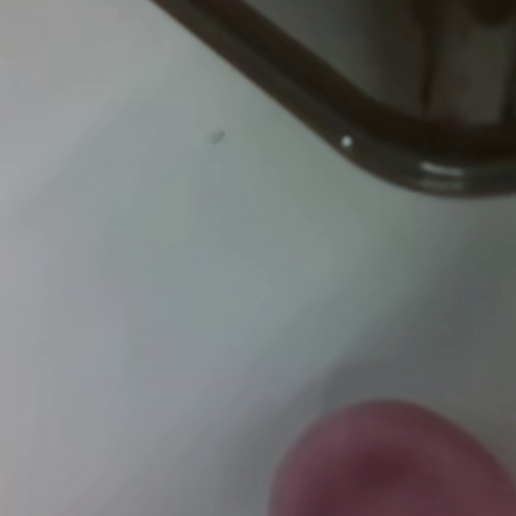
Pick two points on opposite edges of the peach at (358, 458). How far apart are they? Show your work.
Actual span ≈ 6.1 cm
Edges: (284, 458), (496, 458)
Span in pixels = 496 - 284 = 212 px
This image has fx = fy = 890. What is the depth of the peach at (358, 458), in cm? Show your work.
Depth = focal length × actual span / span in pixels = 890 × 6.1 / 212 = 25.6 cm
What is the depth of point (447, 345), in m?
0.27
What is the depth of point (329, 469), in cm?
26.5
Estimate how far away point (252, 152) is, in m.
0.31
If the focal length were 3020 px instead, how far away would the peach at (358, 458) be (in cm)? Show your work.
Depth = focal length × actual span / span in pixels = 3020 × 6.1 / 212 = 86.9 cm
